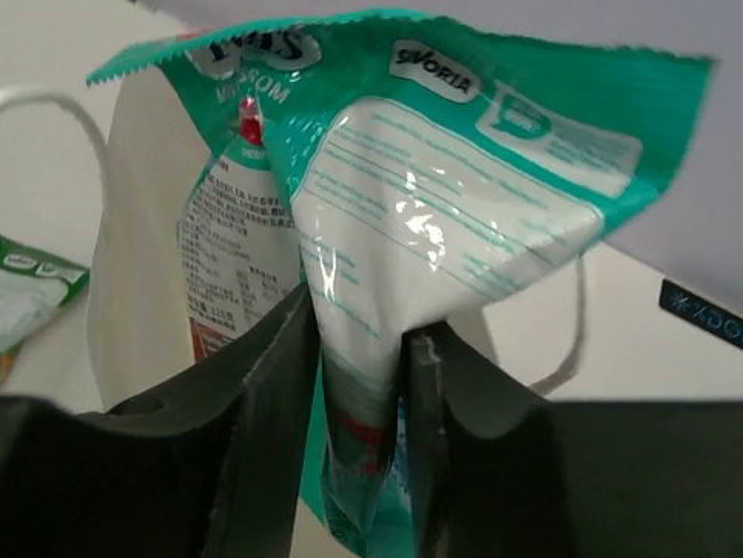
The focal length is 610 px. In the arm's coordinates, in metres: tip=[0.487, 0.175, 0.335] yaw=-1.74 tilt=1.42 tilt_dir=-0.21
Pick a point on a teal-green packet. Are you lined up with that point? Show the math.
Teal-green packet: at (430, 176)
Where the gripper would land, going straight down: (358, 298)
Offset right in the image ≈ 0.006 m
Offset up in the image ≈ 0.008 m
Image right, in the arm's axes = (cos(yaw), sin(yaw)) = (cos(-1.74), sin(-1.74)) = (-0.168, -0.986)
Image up, in the arm's axes = (-sin(yaw), cos(yaw)) = (0.986, -0.168)
Move = offset right × image right + offset up × image up = 0.006 × (-0.168, -0.986) + 0.008 × (0.986, -0.168) = (0.007, -0.007) m
New position = tip + move = (0.487, 0.175) + (0.007, -0.007) = (0.494, 0.168) m
Distance to move = √(0.007² + (-0.007)²) = 0.010 m
Lined up (within 0.02 m)? 0.010 < 0.02, so yes
